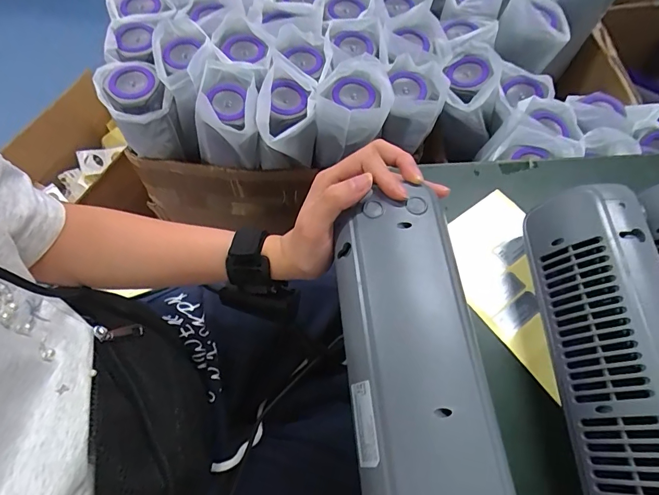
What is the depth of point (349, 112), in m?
0.564
